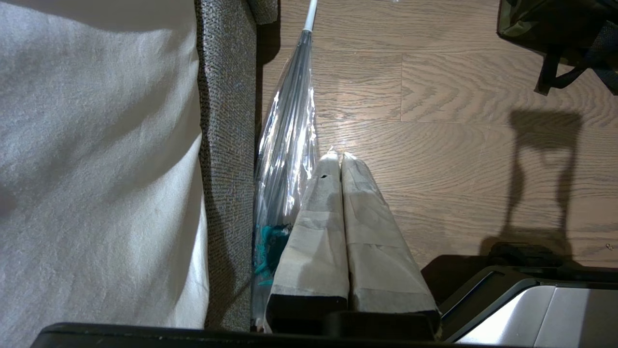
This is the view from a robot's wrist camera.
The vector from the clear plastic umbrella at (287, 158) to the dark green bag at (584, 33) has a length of fifty-two centimetres.
